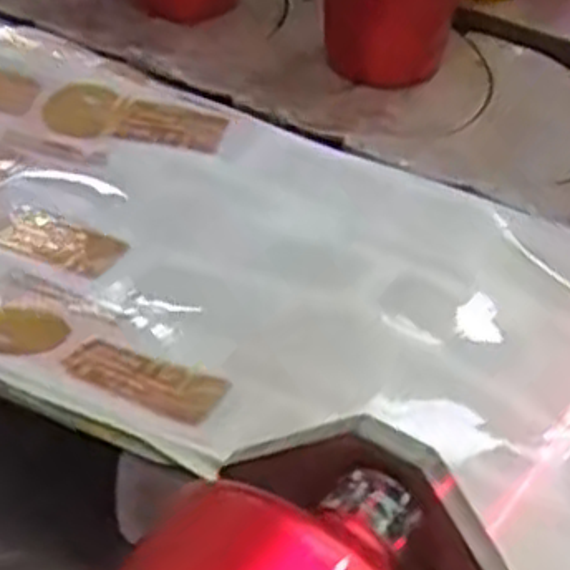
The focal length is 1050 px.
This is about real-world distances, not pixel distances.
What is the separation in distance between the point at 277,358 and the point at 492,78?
32.8cm

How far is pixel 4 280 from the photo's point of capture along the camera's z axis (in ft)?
1.395

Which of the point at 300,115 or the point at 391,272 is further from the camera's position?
the point at 300,115

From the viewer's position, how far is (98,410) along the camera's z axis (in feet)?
1.219

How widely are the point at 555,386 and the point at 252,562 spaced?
0.205 meters

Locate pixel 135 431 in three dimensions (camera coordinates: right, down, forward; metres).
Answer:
(-0.052, 0.051, 0.369)

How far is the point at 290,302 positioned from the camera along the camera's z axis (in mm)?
424

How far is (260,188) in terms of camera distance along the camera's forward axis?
1.555ft

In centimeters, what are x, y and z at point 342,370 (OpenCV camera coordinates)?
(2.1, 3.2, 39.4)

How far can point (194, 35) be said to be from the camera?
2.205 feet

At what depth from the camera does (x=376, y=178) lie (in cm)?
48.4

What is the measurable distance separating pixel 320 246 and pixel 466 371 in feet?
0.285

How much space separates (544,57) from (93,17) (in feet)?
0.983

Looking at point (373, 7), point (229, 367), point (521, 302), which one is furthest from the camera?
point (373, 7)

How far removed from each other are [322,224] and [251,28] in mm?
272

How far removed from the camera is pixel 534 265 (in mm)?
459

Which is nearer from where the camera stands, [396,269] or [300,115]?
[396,269]

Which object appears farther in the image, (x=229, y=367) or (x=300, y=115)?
(x=300, y=115)

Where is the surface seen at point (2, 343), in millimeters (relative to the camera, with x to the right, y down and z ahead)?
(-106, 22, 392)

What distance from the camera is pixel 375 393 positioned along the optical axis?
0.388 metres

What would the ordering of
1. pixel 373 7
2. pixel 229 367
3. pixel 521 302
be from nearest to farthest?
pixel 229 367 → pixel 521 302 → pixel 373 7

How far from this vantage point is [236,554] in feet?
0.786

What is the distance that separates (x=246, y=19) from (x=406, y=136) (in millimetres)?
156
